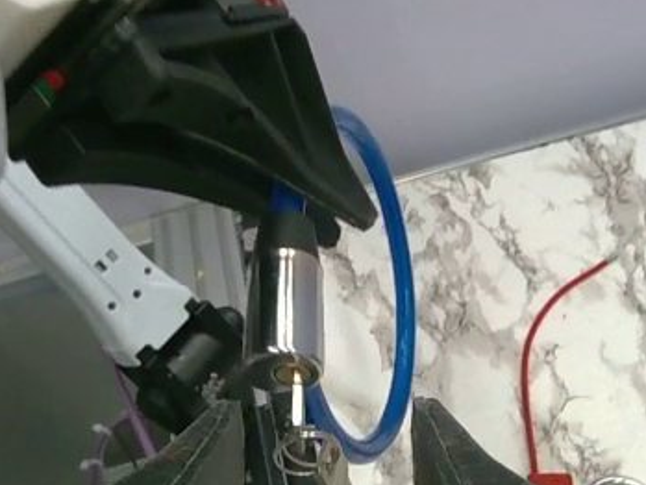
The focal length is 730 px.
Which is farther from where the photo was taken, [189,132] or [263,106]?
[263,106]

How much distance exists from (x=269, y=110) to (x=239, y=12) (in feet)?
0.112

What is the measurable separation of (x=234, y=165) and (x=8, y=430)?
0.515 metres

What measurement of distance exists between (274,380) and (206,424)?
93 millimetres

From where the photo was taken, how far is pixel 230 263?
753mm

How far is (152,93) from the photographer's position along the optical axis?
7.70 inches

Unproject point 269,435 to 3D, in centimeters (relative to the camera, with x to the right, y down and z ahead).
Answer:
(-4.5, 16.2, 60.0)

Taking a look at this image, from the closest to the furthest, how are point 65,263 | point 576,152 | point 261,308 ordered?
point 261,308 → point 65,263 → point 576,152

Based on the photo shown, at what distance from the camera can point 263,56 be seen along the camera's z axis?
255 mm

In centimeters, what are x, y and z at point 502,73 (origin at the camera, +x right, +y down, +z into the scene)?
(19.0, -17.7, 77.8)

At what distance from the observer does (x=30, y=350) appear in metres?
0.719

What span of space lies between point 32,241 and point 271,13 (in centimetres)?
27.6

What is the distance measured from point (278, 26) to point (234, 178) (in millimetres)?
54

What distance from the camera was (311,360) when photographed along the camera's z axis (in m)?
0.210

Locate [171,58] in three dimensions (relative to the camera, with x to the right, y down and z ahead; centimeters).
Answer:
(-4.0, -4.9, 20.1)

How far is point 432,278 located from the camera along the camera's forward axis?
68.8 centimetres

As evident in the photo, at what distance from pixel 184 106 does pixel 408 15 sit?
1.797ft

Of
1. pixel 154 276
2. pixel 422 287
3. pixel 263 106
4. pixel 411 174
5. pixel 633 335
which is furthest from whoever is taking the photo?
pixel 411 174

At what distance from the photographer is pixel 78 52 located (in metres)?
0.201

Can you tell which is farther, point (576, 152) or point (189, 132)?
point (576, 152)

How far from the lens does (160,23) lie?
0.660 ft

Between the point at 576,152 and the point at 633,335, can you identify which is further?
the point at 576,152

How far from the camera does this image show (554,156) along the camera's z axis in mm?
771
